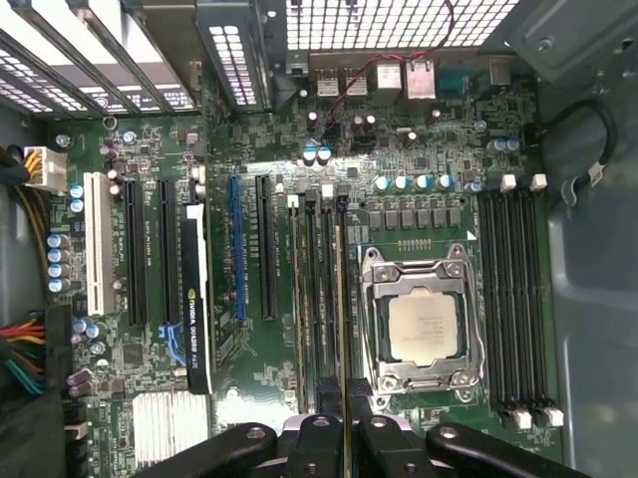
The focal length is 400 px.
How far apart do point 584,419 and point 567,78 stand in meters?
0.201

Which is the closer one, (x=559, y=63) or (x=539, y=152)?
(x=559, y=63)

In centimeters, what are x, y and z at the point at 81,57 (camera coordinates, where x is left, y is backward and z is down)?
(10.9, -17.9, -8.6)

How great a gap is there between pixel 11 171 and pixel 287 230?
0.493 feet

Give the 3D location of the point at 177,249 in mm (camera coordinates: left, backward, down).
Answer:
(88, -246, 3)

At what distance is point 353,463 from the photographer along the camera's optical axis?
123 mm

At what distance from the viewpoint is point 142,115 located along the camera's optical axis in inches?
9.77

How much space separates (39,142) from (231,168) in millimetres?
121

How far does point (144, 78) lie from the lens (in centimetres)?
20.1

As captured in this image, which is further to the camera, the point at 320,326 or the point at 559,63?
the point at 320,326

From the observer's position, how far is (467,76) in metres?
0.253

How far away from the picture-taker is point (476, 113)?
0.860 feet

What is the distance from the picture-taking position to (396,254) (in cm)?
25.4

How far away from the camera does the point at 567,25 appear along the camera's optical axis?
0.590 ft

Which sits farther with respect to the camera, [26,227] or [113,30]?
[26,227]

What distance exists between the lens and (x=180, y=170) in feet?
0.822

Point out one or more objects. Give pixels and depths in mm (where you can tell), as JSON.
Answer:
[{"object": "socket", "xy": [425, 325], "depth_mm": 248}, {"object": "stick", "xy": [340, 299]}]

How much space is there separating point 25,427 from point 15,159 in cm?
14.1
